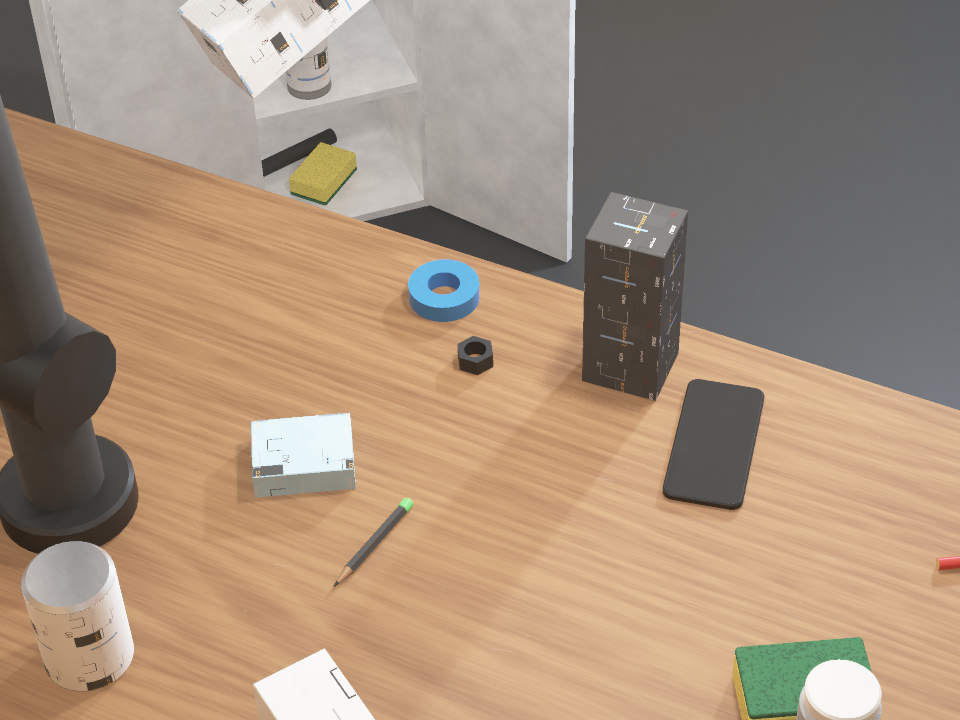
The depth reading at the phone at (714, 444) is 5.8 feet.
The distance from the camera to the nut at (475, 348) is 6.2 feet.
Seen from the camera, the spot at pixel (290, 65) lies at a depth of 5.6 feet.
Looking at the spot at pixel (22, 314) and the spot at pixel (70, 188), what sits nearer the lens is the spot at pixel (22, 314).
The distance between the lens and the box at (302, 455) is 5.8 feet.
